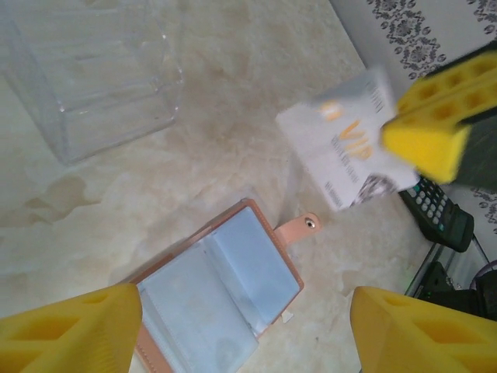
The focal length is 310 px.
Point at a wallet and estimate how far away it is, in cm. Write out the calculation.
Pixel: (213, 293)
Opposite edges: (192, 235), (260, 335)
Size in the image = √((260 - 192)² + (335 - 235)²) = 121 px
Physical size ≈ 10.3 cm
Distance = focal length × physical size / size in the image = 310 × 10.3 / 121 = 26.4 cm
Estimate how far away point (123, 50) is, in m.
0.280
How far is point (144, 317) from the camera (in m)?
0.206
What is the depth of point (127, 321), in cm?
8.4
